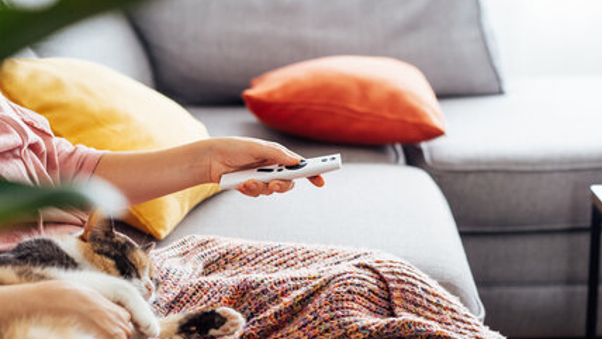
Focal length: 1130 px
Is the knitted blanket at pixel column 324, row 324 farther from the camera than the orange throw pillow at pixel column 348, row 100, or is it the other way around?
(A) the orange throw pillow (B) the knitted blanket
A
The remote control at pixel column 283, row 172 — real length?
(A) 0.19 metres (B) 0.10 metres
A
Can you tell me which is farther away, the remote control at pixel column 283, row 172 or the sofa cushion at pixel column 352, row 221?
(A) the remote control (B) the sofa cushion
B
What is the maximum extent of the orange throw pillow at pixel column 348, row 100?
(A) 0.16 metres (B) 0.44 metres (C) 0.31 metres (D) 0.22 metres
B
